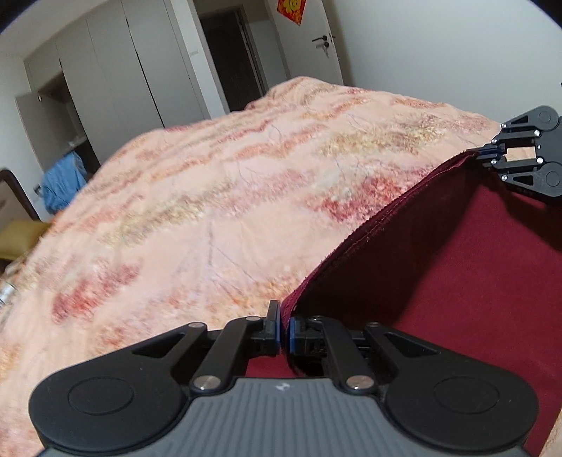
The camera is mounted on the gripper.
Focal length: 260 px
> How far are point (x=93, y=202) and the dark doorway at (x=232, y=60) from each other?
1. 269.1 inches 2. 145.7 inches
2.
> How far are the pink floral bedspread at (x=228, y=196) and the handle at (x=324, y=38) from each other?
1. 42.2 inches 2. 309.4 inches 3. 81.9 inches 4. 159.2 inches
3.
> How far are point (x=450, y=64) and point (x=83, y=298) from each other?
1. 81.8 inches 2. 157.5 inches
1.
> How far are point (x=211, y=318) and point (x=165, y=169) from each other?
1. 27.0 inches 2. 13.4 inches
1.
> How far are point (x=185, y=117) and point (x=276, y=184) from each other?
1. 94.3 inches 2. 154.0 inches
1.
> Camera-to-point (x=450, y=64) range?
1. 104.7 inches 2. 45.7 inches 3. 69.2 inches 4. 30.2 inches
2.
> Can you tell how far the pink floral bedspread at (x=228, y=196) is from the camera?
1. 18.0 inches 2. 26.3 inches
1.
